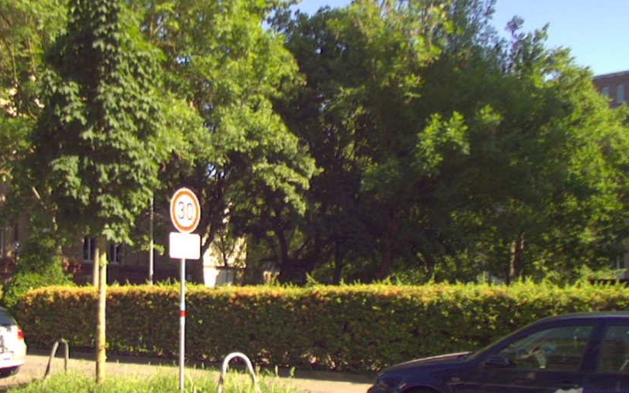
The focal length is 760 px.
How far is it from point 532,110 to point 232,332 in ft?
56.9

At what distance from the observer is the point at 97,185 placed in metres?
11.1

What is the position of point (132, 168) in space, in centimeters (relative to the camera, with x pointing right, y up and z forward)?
(-266, 42, 1103)

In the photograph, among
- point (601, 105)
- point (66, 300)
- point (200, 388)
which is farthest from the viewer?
point (601, 105)

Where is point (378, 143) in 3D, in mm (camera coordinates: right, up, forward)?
(2377, 1987, 32093)

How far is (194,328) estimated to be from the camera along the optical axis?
50.9 ft

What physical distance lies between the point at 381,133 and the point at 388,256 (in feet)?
23.2

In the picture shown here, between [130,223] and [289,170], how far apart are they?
12455 millimetres

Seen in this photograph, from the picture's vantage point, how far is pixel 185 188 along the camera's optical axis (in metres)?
10.6

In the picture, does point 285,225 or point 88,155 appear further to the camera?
point 285,225

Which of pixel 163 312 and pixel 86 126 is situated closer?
pixel 86 126

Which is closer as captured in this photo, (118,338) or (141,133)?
(141,133)

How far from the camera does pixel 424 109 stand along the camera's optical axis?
92.6 feet

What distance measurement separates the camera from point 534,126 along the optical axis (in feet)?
97.8

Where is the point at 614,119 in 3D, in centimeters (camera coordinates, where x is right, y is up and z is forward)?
(1717, 415, 5061)

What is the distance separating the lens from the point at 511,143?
26.9 metres

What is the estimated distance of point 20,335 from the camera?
12980mm

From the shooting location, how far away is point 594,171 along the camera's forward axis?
45.5m

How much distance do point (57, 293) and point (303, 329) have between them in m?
6.80

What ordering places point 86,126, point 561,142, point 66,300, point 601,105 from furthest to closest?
point 601,105
point 561,142
point 66,300
point 86,126

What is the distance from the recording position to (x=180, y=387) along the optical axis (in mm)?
9694

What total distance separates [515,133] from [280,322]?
17073 mm

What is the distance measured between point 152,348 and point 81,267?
67.5ft
